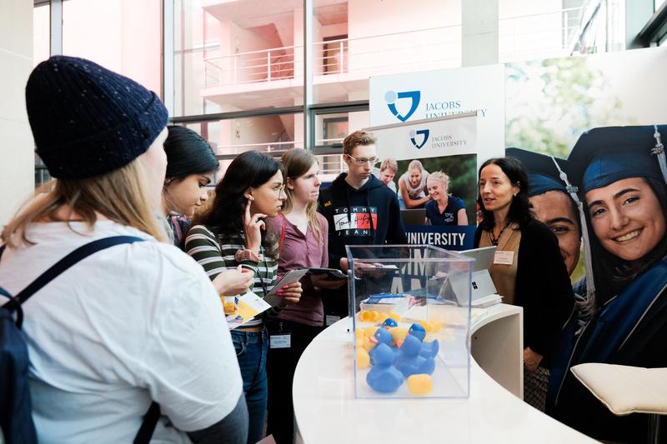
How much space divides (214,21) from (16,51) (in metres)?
2.81

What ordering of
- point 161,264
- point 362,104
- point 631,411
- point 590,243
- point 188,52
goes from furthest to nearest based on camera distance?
point 188,52, point 362,104, point 590,243, point 631,411, point 161,264

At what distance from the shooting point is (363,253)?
146 cm

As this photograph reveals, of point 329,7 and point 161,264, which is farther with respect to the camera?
point 329,7

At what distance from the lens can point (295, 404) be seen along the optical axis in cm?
106

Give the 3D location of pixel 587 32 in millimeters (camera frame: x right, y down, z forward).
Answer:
(2382, -1784, 4004)

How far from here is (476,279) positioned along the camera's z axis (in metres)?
2.23

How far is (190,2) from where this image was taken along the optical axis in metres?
5.45

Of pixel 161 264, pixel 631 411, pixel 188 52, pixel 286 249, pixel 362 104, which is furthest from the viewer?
pixel 188 52

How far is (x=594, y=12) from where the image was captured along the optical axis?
390cm

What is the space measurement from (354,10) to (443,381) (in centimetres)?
505

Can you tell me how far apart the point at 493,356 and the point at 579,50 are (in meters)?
3.34

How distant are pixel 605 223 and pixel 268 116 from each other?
3573mm

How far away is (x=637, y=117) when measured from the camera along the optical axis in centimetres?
292

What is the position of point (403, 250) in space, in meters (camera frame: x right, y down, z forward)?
(0.26, 0.11, 1.58)

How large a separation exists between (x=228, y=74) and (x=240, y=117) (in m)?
0.75

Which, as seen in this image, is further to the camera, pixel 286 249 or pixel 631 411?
pixel 286 249

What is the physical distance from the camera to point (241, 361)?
5.15ft

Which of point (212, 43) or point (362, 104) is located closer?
point (362, 104)

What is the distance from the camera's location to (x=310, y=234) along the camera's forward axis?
7.98 ft

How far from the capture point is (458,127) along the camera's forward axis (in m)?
3.11

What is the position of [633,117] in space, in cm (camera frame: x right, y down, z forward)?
(205, -72, 292)

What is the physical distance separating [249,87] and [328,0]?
1399 mm
